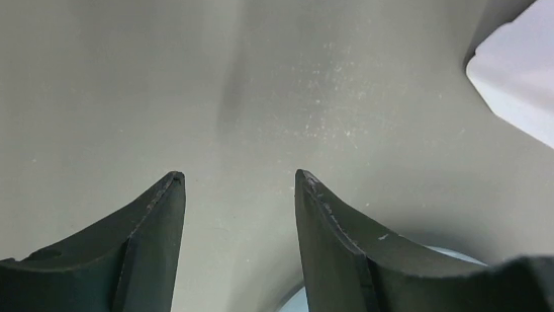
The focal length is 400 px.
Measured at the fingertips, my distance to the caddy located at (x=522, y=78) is 122 mm.
